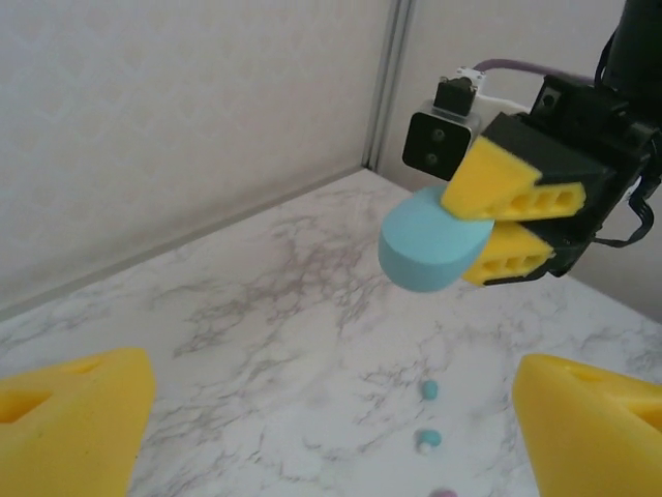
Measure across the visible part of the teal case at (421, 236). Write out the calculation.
Actual size ≈ 4.1 cm
Edge pixels: (388, 214), (467, 268)
Size in pixels = √((467 - 388)² + (268 - 214)²) = 96 px
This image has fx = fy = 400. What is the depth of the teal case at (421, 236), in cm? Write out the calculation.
Depth = focal length · actual size / size in pixels = 400 · 4.1 / 96 = 17.1 cm
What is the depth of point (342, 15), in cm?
65.6
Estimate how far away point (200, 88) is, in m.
0.535
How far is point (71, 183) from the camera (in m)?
0.476
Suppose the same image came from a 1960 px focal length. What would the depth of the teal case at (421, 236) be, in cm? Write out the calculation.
Depth = focal length · actual size / size in pixels = 1960 · 4.1 / 96 = 83.7 cm
